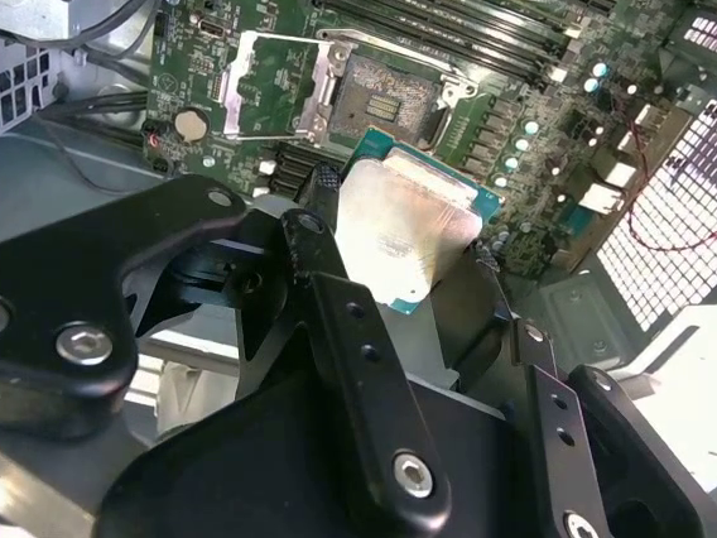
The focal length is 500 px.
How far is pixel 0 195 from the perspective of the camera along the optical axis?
275 millimetres

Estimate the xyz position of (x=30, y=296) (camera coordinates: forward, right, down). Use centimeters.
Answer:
(6.4, -4.2, 0.3)

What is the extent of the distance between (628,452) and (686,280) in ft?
0.64

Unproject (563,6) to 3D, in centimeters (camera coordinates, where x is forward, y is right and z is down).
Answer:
(27.3, 11.5, -14.7)

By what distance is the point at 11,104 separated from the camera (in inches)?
11.15

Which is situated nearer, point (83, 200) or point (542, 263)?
point (83, 200)

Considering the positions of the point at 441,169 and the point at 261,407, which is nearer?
the point at 261,407

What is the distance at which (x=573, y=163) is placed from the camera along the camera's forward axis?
33.1 cm

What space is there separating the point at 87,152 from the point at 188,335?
179 millimetres

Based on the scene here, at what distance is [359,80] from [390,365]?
0.26 meters

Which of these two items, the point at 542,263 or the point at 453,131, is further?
the point at 542,263

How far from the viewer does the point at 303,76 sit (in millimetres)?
303

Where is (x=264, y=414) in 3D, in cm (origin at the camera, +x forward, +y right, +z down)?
(6.9, -1.3, 2.0)

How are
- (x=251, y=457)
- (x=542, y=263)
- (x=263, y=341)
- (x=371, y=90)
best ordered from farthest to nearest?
(x=542, y=263)
(x=371, y=90)
(x=263, y=341)
(x=251, y=457)

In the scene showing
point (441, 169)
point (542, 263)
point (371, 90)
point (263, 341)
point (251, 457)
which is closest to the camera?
point (251, 457)

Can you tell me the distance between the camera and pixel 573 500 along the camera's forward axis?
0.235 feet

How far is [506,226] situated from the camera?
36.3cm

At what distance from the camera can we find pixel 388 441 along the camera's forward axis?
65 mm

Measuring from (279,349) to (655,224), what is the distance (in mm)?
270

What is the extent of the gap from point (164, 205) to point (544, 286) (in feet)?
0.97

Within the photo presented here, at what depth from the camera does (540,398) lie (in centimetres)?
9.1

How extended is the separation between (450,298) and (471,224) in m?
0.02

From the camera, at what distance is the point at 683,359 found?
0.25 meters
